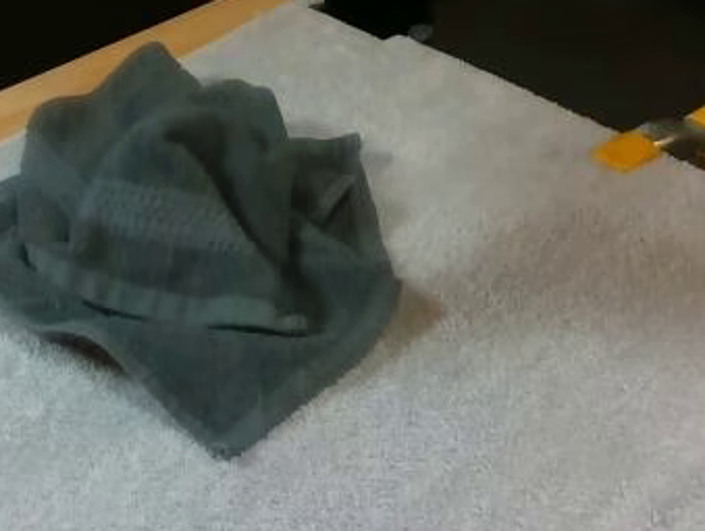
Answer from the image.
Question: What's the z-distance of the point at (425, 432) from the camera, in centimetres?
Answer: Estimated at 57 cm.

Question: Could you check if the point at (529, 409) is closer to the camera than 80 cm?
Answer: Yep

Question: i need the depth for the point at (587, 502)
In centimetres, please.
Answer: Roughly 54 cm.

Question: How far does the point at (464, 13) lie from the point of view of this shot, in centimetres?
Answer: Approximately 136 cm.

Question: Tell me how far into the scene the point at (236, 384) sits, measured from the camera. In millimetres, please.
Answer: Looks like 569 mm.

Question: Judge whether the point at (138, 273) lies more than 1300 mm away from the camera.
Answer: Nope

